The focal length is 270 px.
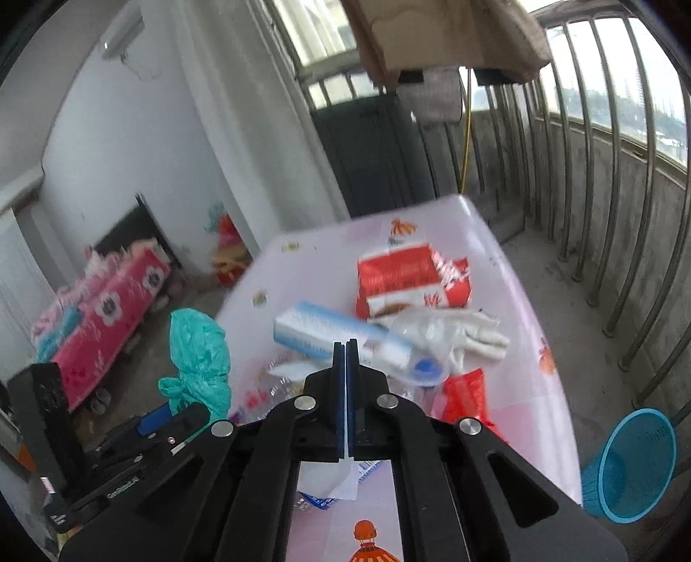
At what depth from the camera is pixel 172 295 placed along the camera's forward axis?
2.083 m

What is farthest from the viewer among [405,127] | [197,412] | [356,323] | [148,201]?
[148,201]

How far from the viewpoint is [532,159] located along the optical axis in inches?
39.65

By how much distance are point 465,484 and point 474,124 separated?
1.697 meters

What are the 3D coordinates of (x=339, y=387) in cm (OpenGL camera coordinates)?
(-0.2, -3.7, -8.9)

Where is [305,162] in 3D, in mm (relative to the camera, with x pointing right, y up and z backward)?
(-136, 430, -865)

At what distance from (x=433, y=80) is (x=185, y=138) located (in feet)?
5.597

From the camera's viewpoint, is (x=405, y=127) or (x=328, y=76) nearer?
(x=405, y=127)

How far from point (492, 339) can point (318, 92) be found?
1.534m

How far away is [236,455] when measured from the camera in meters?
0.060

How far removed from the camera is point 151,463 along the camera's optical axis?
0.095 m

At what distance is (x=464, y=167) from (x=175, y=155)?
1980 mm

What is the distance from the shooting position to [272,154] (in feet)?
2.697

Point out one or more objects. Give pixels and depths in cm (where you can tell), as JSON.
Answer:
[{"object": "pink floral bed", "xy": [108, 302]}, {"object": "red wrapper", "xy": [466, 397], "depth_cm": 21.0}, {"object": "white glove", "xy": [474, 336], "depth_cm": 28.1}, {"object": "blue cap", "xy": [421, 367], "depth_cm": 24.2}, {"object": "blue mesh basket", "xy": [635, 467]}, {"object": "red snack bag", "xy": [405, 281], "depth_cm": 33.7}]

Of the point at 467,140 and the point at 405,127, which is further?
the point at 467,140

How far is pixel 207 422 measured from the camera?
152 mm

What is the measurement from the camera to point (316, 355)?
28.4 centimetres

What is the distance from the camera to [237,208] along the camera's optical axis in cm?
85.0
